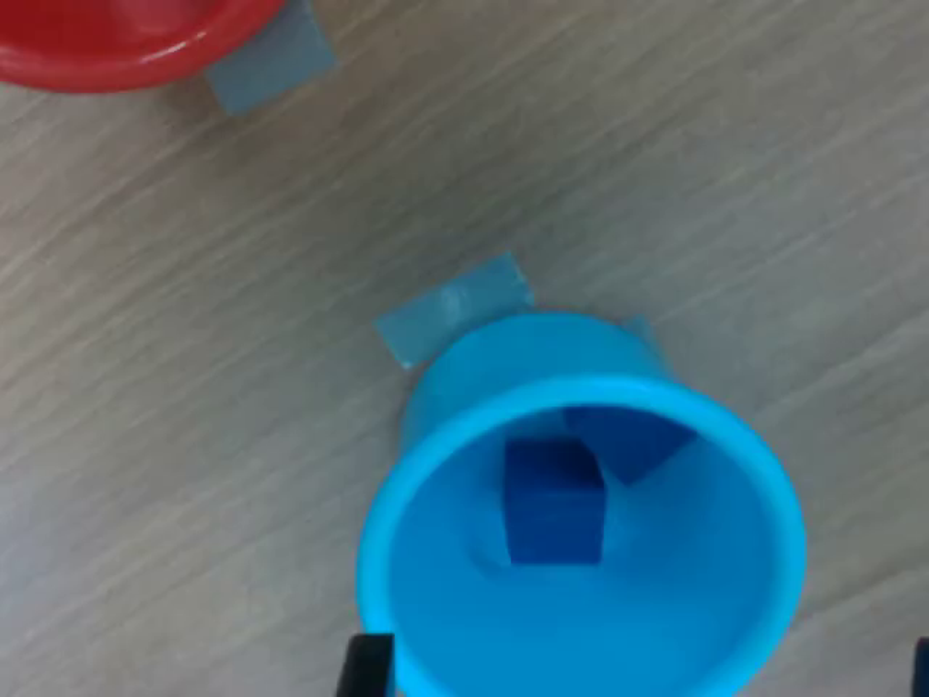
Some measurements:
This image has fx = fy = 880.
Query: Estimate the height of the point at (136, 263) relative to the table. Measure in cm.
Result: 0.0 centimetres
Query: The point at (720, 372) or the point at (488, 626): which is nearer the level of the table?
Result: The point at (720, 372)
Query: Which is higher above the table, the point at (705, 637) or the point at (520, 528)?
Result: The point at (705, 637)
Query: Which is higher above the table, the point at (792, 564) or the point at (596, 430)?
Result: The point at (792, 564)
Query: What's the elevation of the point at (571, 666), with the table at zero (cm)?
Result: 5.2 centimetres
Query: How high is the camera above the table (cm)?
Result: 23.9 centimetres
